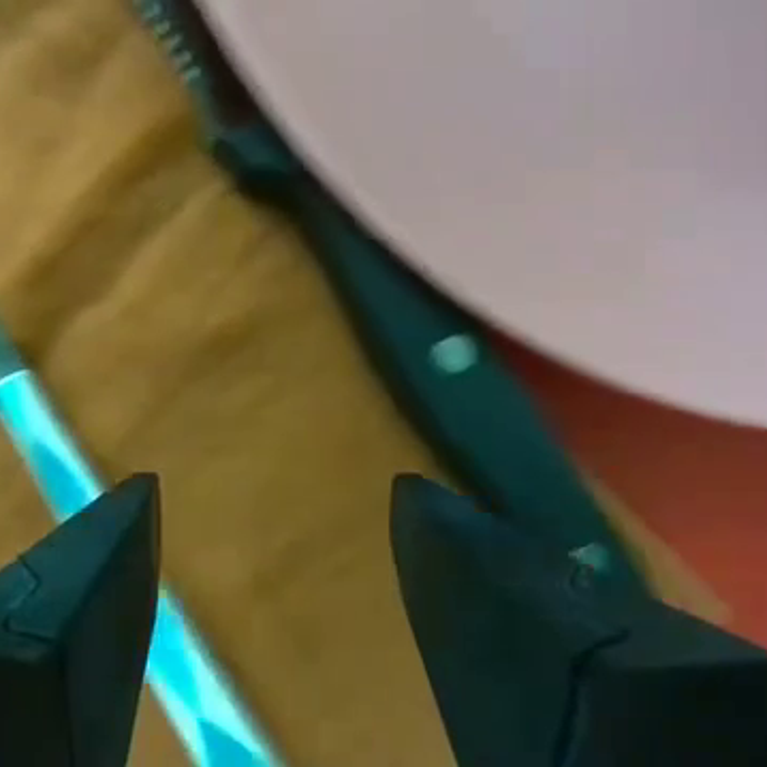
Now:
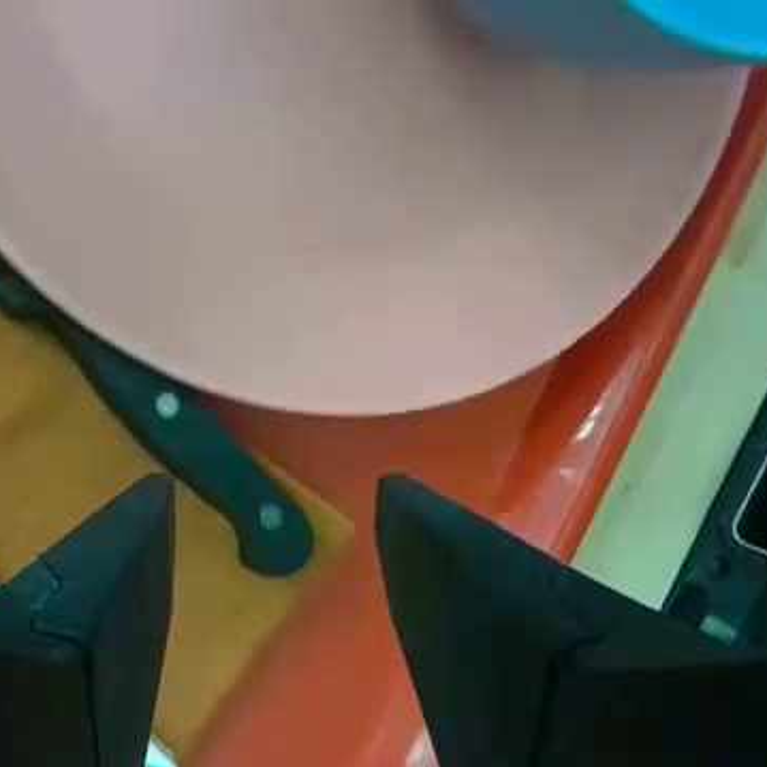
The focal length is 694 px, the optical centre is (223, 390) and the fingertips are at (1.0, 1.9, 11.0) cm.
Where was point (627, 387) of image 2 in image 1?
out of view
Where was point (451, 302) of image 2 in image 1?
out of view
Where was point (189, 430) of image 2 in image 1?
[478, 399]
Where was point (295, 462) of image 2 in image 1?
[642, 485]
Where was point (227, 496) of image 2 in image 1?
[520, 507]
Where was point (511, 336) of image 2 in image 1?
out of view
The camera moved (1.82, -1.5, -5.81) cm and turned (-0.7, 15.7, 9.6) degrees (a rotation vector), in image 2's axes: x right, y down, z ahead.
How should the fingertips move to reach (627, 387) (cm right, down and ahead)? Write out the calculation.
In image 1: out of view, so can't triangulate
Depth by eye ≈ 22.4 cm
Right of the camera ≈ 13.2 cm
Down from the camera ≈ -0.1 cm
Offset = (right, down, depth) − fingertips = (13.2, -0.1, 22.4) − (1.0, 1.9, 11.0) = (12.2, -2.0, 11.4) cm
Would closing now pinch that exact spot? no
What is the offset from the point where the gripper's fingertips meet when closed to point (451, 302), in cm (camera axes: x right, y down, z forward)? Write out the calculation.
In image 1: out of view, so can't triangulate
Depth by eye ≈ 20.1 cm
Right of the camera = (x − centre x) × depth ÷ focal length = (451 − 223) × 20.1 ÷ 694 = 6.6 cm
Down from the camera = (y − centre y) × depth ÷ focal length = (302 − 390) × 20.1 ÷ 694 = -2.5 cm
Offset = (right, down, depth) − fingertips = (6.6, -2.5, 20.1) − (1.0, 1.9, 11.0) = (5.6, -4.4, 9.1) cm
Would closing now pinch that exact spot? no
